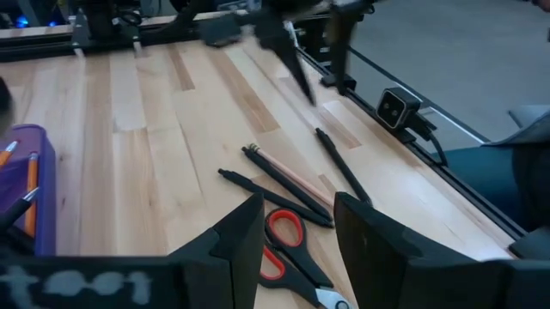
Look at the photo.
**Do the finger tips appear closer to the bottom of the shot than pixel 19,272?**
No

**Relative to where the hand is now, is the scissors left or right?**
Right

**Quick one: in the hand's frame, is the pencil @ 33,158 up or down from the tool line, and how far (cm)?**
5.4 cm down

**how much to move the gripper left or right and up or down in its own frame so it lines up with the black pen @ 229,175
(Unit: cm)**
6.5 cm to the left and 7.4 cm down

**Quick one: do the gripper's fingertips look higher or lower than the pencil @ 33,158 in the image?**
Lower

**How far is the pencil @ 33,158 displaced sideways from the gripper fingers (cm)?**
29.4 cm to the left

